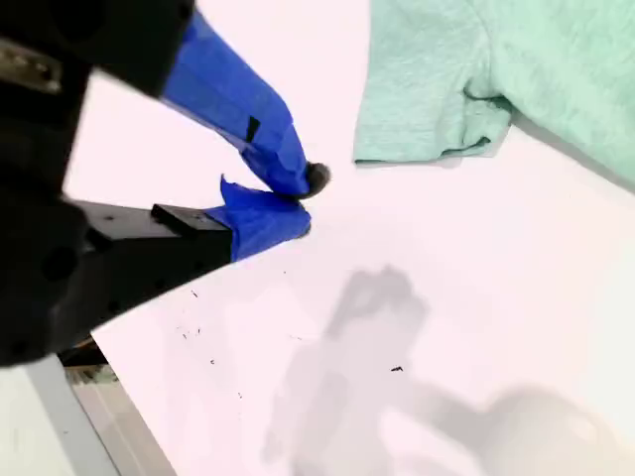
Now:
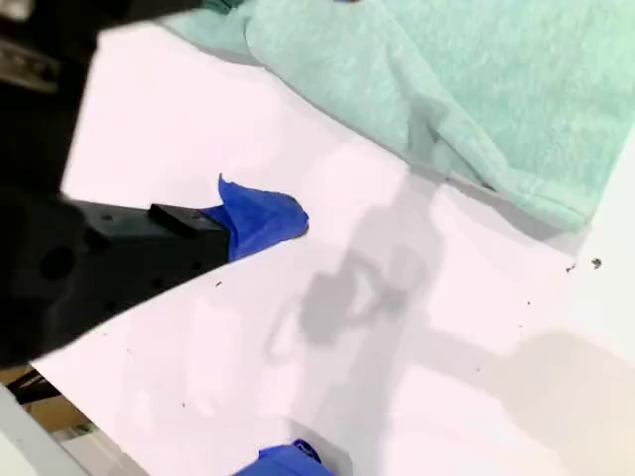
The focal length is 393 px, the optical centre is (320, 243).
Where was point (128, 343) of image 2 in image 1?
[236, 375]
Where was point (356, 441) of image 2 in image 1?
out of view
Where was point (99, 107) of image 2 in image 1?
[269, 64]
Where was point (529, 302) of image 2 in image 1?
out of view
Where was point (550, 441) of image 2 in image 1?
out of view
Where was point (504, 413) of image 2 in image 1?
out of view
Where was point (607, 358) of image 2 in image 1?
out of view
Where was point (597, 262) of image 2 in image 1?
out of view
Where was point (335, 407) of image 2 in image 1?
out of view
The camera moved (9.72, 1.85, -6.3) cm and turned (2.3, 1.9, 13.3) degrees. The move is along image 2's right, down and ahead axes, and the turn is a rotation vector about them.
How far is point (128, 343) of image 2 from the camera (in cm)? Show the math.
Match in image 1: (236, 375)
Lens distortion: small
Without the rotation = (236, 375) rotated by (-2.3, -1.9, -13.3) degrees = (256, 411)
Shift in x = 256 − 128 = 128 px
Pixels from centre = 256 − 320 = -64 px
Depth = (focal length × move right − pixels from centre × move ahead) / shift = (393 × 9.72 − (-64) × (-6.3)) / 128 = (3819.96 − 403.2) / 128 = 3416.76 / 128 = 26.7 cm
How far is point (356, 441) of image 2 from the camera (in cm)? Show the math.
Match in image 1: out of view, so can't triangulate
Estimated depth ≈ 18.6 cm
